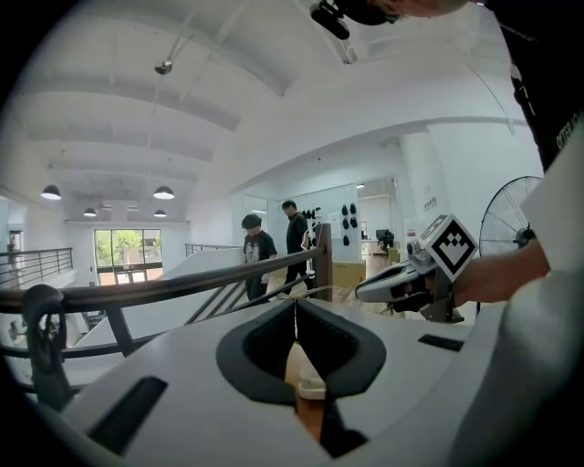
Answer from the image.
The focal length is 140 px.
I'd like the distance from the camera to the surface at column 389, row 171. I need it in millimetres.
2497 mm.

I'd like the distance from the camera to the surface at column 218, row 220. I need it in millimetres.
3434 mm.

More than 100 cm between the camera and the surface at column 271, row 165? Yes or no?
Yes.

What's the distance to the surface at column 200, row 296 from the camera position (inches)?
63.0 in.

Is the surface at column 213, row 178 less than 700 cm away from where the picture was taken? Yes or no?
Yes.

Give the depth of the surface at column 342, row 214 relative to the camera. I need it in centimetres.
316.6 cm.

